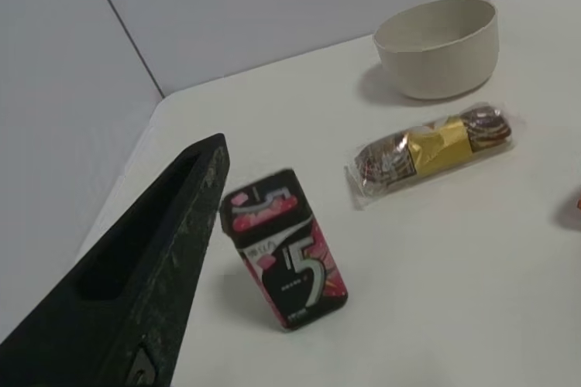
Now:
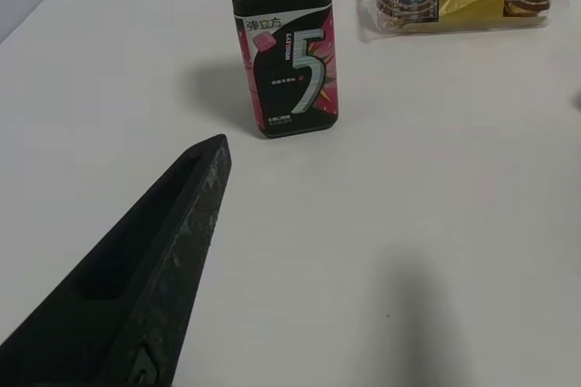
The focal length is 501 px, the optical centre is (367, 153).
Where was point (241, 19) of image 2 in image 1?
[242, 251]
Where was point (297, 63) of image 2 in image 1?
[298, 268]
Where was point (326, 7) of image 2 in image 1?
[309, 219]
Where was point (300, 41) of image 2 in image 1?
[296, 250]
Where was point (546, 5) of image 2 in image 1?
[508, 132]
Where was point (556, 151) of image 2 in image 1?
[549, 275]
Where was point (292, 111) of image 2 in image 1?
[305, 305]
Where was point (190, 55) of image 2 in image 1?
[212, 263]
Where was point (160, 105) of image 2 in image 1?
[195, 321]
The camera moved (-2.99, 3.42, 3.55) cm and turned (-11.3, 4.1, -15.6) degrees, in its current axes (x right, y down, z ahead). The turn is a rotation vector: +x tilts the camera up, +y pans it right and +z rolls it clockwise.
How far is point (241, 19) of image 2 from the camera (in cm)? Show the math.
Match in image 1: (242, 251)
Lens distortion: small
With the camera's turn undone = (242, 251) rotated by (11.3, -4.1, 15.6) degrees = (197, 111)
Disparity in y = 111 − 19 = 92 px
Pixels from centre = 111 − 153 = -42 px
Depth = (focal length × move down − pixels from centre × move ahead) / disparity = (501 × 3.42 − (-42) × 3.55) / 92 = (1713.42 − (-149.1)) / 92 = 1862.52 / 92 = 20.2 cm
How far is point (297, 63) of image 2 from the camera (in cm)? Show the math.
Match in image 1: (298, 268)
Lens distortion: small
With the camera's turn undone = (298, 268) rotated by (11.3, -4.1, 15.6) degrees = (248, 142)
Disparity in y = 142 − 63 = 79 px
Pixels from centre = 142 − 153 = -11 px
Depth = (focal length × move down − pixels from centre × move ahead) / disparity = (501 × 3.42 − (-11) × 3.55) / 79 = (1713.42 − (-39.05)) / 79 = 1752.47 / 79 = 22.2 cm
